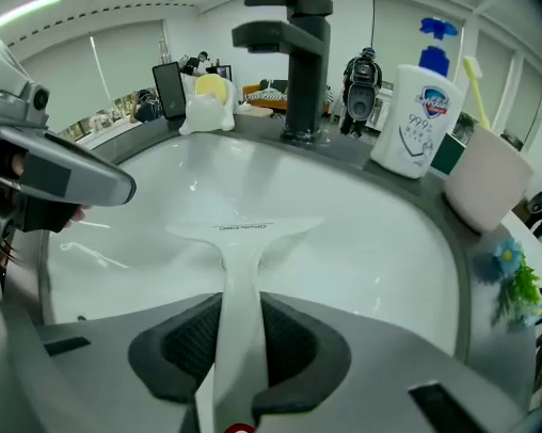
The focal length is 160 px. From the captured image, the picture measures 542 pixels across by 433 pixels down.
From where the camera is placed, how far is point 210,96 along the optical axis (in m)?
0.20

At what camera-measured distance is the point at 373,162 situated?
0.519ft

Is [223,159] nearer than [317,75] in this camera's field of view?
No

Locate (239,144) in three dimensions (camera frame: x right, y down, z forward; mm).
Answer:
(-41, -99, 207)

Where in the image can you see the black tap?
(299, 62)

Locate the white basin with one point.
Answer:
(363, 265)

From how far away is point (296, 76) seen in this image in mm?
141

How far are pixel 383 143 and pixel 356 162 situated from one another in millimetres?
33

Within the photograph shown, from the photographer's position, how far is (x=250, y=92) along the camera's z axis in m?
2.88

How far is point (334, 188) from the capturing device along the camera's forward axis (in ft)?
0.54

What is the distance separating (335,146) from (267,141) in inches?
3.15

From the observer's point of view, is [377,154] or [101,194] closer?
[101,194]

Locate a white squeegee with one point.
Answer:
(243,233)

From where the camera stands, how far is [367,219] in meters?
0.15

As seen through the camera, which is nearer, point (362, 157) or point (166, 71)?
point (362, 157)

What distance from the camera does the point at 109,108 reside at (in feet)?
6.84

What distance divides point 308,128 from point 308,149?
3.7 cm

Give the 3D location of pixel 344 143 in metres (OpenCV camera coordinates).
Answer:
(0.090, -0.087, 0.182)

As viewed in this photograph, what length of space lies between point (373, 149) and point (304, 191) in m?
0.09

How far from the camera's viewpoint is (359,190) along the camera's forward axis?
151 mm
